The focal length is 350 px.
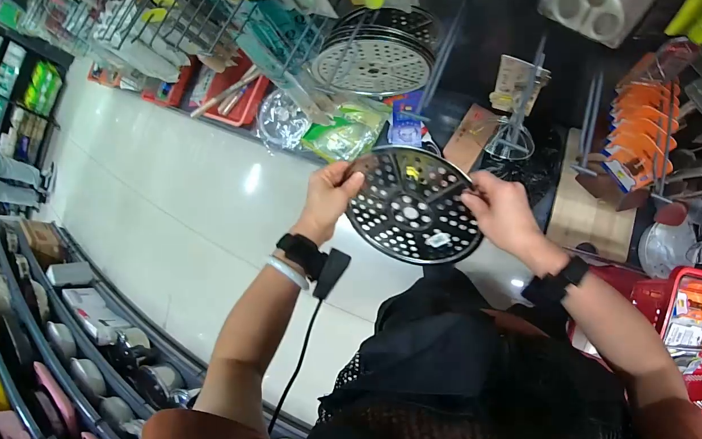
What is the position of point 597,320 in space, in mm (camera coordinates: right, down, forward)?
(233, 109, 271)

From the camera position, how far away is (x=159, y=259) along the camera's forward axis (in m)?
1.674

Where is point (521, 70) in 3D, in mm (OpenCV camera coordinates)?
(264, -235, 466)

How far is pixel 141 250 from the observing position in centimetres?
164.0

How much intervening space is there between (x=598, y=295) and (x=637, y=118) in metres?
0.320

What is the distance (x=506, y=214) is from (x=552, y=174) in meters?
0.735

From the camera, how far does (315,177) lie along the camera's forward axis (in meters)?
0.472

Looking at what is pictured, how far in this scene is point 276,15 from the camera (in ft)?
1.828

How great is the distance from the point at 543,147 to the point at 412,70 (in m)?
0.595

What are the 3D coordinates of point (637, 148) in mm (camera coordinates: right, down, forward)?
(429, -98, 391)

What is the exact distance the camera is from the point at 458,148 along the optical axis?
1.048m

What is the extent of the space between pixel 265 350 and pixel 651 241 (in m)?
1.061

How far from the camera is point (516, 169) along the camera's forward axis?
94.8 cm

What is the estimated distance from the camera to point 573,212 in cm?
92.0

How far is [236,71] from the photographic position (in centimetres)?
124.9

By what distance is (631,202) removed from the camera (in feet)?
2.071
